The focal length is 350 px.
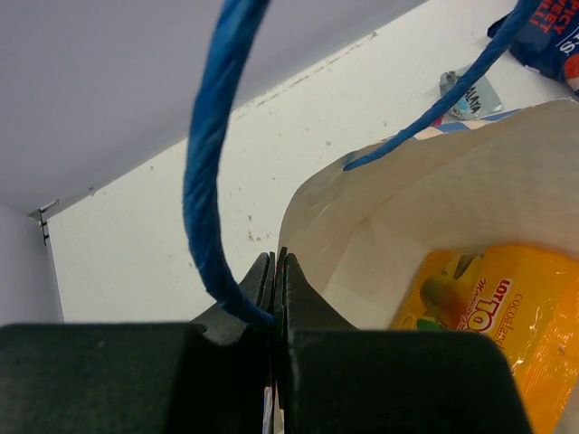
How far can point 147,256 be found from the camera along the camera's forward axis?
526mm

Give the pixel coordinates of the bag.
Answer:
[470,181]

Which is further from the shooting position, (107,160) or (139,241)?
(107,160)

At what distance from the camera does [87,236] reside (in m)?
0.567

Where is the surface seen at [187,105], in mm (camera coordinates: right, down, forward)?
(-185, -197, 603)

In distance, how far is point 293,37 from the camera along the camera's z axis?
596mm

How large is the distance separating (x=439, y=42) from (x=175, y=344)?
0.667 m

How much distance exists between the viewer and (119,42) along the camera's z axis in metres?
0.480

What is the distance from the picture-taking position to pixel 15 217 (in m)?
0.594

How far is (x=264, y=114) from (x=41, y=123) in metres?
0.334

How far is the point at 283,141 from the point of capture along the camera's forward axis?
0.559 meters

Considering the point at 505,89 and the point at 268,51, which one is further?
the point at 268,51

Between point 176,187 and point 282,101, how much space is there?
0.745 feet

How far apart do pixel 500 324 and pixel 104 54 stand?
0.568 m

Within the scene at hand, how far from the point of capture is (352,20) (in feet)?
2.044

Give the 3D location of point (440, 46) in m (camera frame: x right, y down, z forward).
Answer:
(0.236, -0.283, 0.570)

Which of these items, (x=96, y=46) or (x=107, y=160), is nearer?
(x=96, y=46)

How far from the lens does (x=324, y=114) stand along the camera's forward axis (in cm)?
56.5
